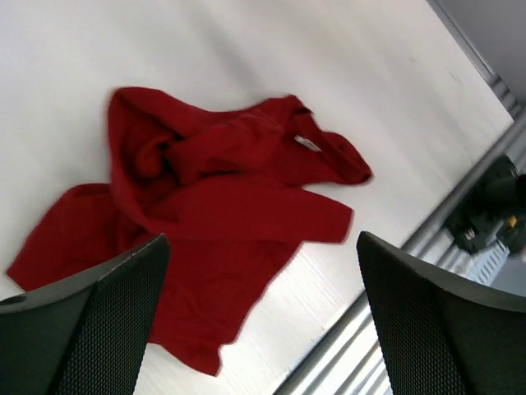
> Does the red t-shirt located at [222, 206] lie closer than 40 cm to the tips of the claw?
yes
